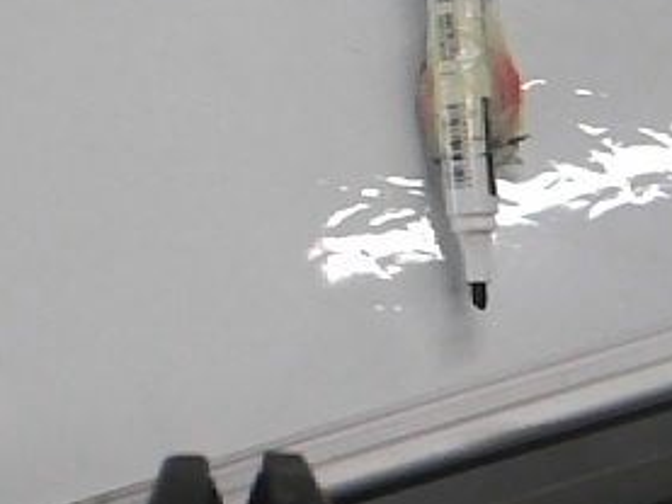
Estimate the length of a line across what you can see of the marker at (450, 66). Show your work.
Physical size ≈ 1.8 cm
Opposite edges: (424, 68), (487, 65)
Apparent size = sqrt((487 - 424)^2 + (68 - 65)^2) = 63 px
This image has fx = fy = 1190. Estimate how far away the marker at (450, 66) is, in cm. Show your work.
Distance from the camera = focal length * physical size / apparent size = 1190 * 1.8 / 63 = 34.0 cm
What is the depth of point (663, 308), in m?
0.35
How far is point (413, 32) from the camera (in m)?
0.36
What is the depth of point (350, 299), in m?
0.35
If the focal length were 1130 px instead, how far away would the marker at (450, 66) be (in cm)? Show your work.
Distance from the camera = focal length * physical size / apparent size = 1130 * 1.8 / 63 = 32.3 cm
